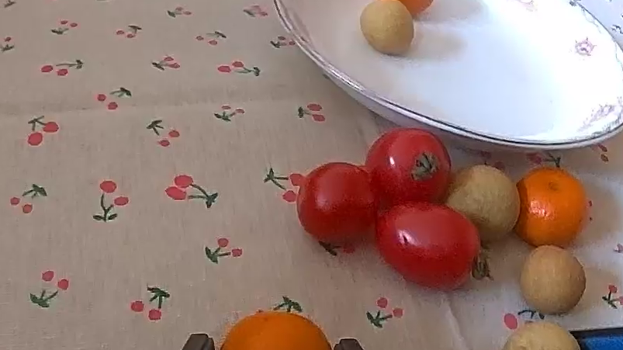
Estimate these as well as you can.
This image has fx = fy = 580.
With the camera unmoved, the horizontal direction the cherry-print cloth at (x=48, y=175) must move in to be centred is right.
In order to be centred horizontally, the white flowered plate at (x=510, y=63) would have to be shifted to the left.
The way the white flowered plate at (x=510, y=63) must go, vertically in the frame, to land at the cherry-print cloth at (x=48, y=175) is down.
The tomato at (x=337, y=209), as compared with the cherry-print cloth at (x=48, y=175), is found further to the right in the image.
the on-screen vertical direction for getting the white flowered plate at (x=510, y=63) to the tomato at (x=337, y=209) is down
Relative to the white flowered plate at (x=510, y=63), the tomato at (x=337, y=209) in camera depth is closer.
